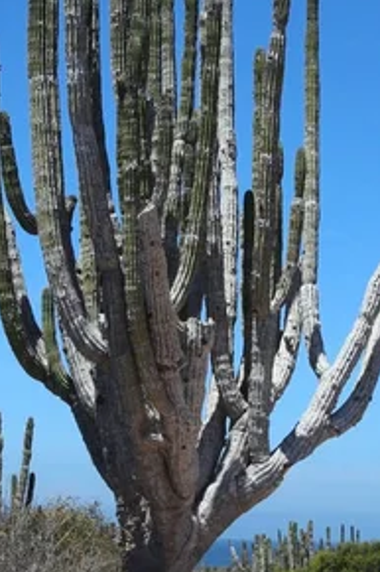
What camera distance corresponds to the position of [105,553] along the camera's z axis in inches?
677

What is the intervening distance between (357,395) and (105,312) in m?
2.87

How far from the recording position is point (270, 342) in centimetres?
1303

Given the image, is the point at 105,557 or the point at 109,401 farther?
the point at 105,557

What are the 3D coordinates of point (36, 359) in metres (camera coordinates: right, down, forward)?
(-1.41, 0.68, 12.75)

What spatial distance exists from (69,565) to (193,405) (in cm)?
282

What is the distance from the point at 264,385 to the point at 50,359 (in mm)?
1998

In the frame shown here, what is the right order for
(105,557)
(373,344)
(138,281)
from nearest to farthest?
1. (138,281)
2. (373,344)
3. (105,557)

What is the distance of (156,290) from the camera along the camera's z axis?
1137cm

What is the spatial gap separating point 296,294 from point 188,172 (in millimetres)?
2098

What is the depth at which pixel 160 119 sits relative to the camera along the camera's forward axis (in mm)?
12348

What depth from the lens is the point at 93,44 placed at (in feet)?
41.0

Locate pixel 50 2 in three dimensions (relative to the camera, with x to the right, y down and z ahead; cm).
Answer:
(-121, -244, 1195)

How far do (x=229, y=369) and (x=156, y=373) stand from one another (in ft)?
4.58

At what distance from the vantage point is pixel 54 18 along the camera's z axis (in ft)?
39.4

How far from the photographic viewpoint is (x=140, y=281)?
37.2 feet

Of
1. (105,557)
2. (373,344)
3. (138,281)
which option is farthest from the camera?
(105,557)

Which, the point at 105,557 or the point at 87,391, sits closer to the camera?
the point at 87,391

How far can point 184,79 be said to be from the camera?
12.9m

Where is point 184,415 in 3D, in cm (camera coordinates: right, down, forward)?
(-5, 110, 1182)

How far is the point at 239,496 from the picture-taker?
41.5 feet

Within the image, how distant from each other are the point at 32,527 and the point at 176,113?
18.0 feet

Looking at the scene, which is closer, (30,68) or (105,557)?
(30,68)
